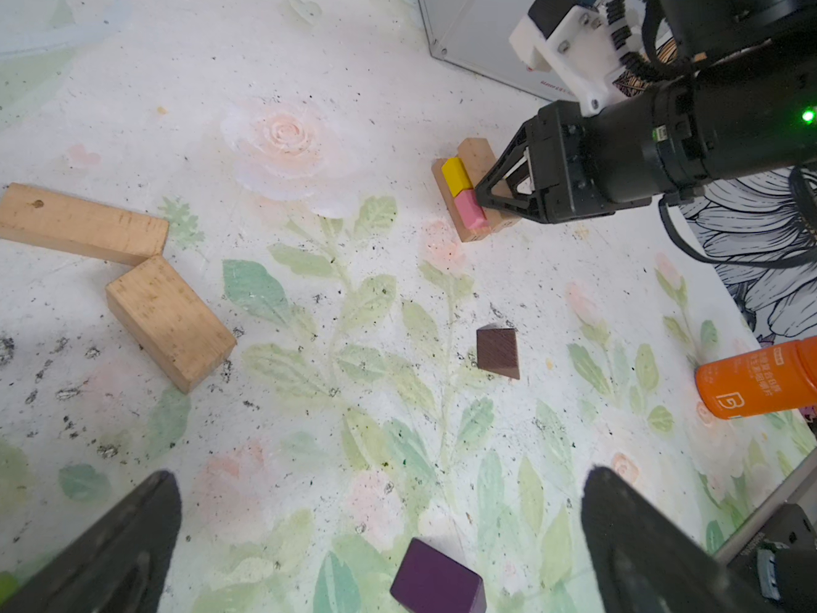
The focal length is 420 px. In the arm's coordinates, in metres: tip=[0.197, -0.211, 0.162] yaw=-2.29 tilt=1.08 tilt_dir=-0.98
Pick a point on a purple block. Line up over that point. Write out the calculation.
Purple block: at (438, 587)
Spot straight below the gripper: (247, 521)
Error right in the picture ≈ 0.099 m
Error up in the picture ≈ -0.029 m
Picture right, in the arm's axes = (cos(yaw), sin(yaw)) = (cos(-2.29), sin(-2.29)) = (-0.659, -0.752)
Picture up, in the arm's axes = (-sin(yaw), cos(yaw)) = (0.752, -0.659)
Move = error right × picture right + error up × picture up = 0.099 × (-0.659, -0.752) + (-0.029) × (0.752, -0.659) = (-0.087, -0.055) m
Target = tip + move = (0.197, -0.211) + (-0.087, -0.055) = (0.110, -0.266) m
Distance to move = √((-0.087)² + (-0.055)²) = 0.103 m
Already lined up (within 0.02 m)? 0.103 ≥ 0.02, so no
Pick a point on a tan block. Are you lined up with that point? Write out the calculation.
Tan block: at (154, 301)
Spot straight below the gripper: (247, 521)
Error right in the picture ≈ -0.064 m
Error up in the picture ≈ 0.086 m
Picture right, in the arm's axes = (cos(yaw), sin(yaw)) = (cos(-2.29), sin(-2.29)) = (-0.659, -0.752)
Picture up, in the arm's axes = (-sin(yaw), cos(yaw)) = (0.752, -0.659)
Move = error right × picture right + error up × picture up = -0.064 × (-0.659, -0.752) + 0.086 × (0.752, -0.659) = (0.107, -0.009) m
Target = tip + move = (0.197, -0.211) + (0.107, -0.009) = (0.304, -0.220) m
Distance to move = √(0.107² + (-0.009)²) = 0.107 m
Lined up (within 0.02 m)? 0.107 ≥ 0.02, so no
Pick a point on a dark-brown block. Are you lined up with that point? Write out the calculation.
Dark-brown block: at (495, 340)
Spot straight below the gripper: (247, 521)
Error right in the picture ≈ 0.165 m
Error up in the picture ≈ 0.112 m
Picture right, in the arm's axes = (cos(yaw), sin(yaw)) = (cos(-2.29), sin(-2.29)) = (-0.659, -0.752)
Picture up, in the arm's axes = (-sin(yaw), cos(yaw)) = (0.752, -0.659)
Move = error right × picture right + error up × picture up = 0.165 × (-0.659, -0.752) + 0.112 × (0.752, -0.659) = (-0.025, -0.198) m
Target = tip + move = (0.197, -0.211) + (-0.025, -0.198) = (0.172, -0.409) m
Distance to move = √((-0.025)² + (-0.198)²) = 0.200 m
Lined up (within 0.02 m)? 0.200 ≥ 0.02, so no
